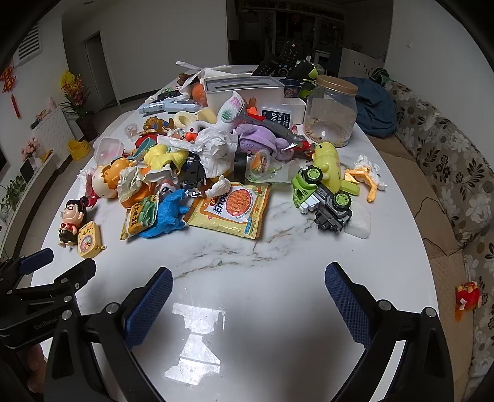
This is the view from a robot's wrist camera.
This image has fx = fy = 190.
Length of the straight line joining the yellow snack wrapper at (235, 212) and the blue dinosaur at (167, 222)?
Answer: 9.4 cm.
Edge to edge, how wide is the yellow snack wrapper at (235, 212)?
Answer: 10.2 cm.
